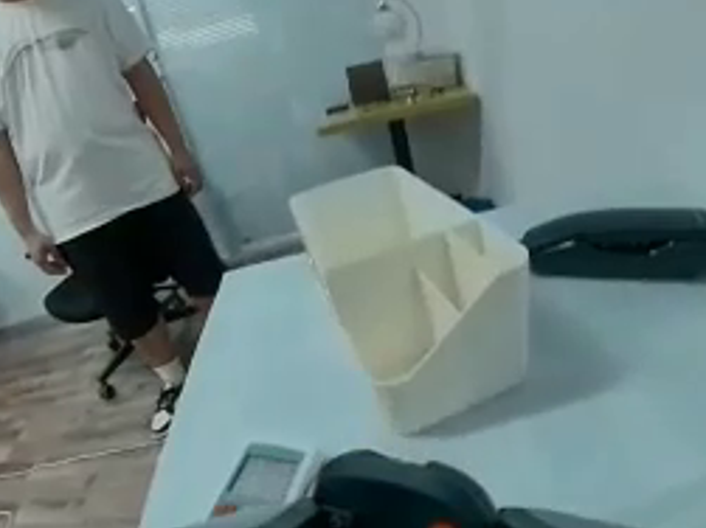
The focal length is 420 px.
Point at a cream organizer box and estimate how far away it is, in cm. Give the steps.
Location: (412, 290)
Endpoints: (338, 322), (516, 239)
Apparent size = sqrt((516 - 338)^2 + (322 - 239)^2) = 196 px
Actual size ≈ 13.7 cm
Distance from the camera = focal length * actual size / apparent size = 420 * 13.7 / 196 = 29.4 cm
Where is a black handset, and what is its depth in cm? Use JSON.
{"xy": [634, 242], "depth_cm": 36.2}
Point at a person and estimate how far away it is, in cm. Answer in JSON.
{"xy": [80, 127], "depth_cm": 85.1}
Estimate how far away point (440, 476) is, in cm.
8.9
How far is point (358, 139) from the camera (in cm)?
209.2
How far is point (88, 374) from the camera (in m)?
1.737
